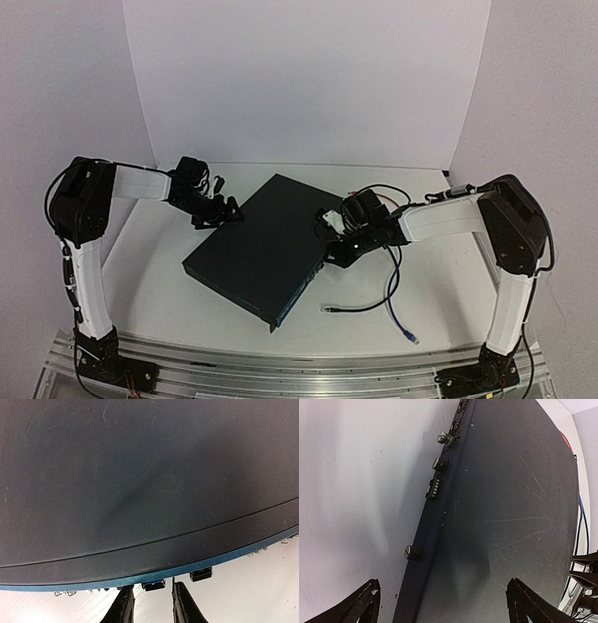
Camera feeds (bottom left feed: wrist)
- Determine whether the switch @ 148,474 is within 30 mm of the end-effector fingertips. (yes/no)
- no
